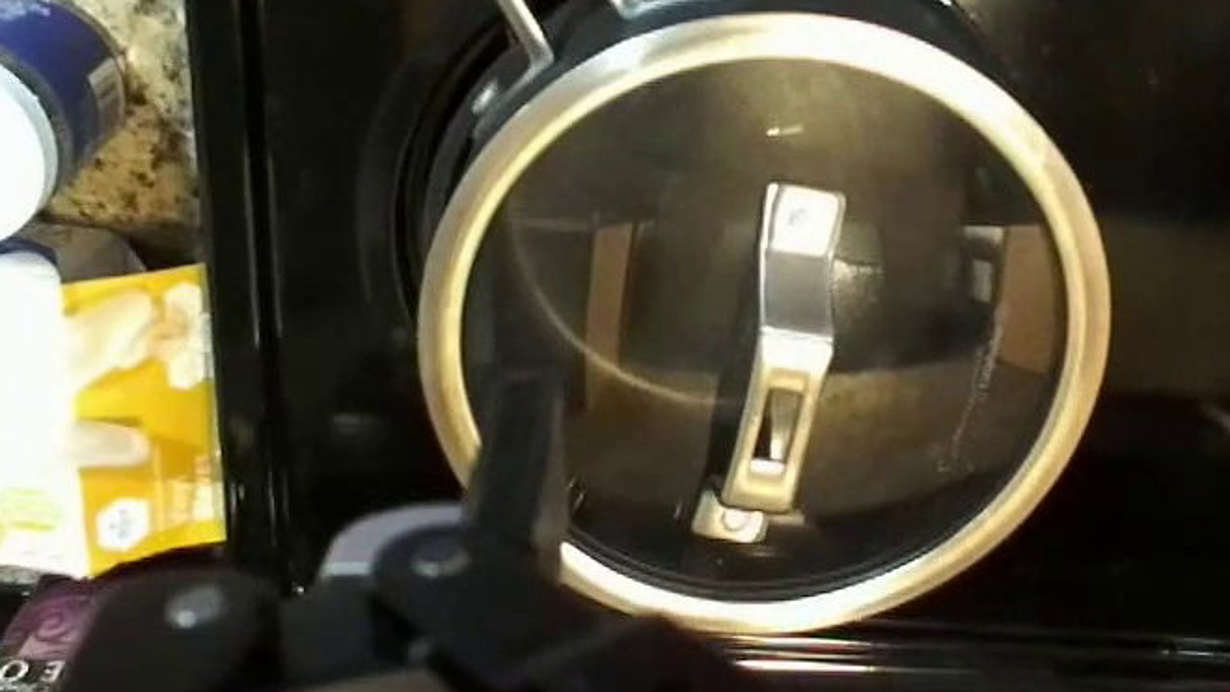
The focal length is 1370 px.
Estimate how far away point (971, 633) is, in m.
0.569
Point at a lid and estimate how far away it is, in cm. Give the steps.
Pixel: (772, 234)
Endpoints: (422, 321), (1106, 321)
Size in pixels = 1106 − 422 = 684 px
Actual size ≈ 17.4 cm
Distance from the camera = focal length × actual size ÷ size in pixels = 1370 × 17.4 ÷ 684 = 34.9 cm
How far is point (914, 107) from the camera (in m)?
0.387
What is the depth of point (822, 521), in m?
0.409
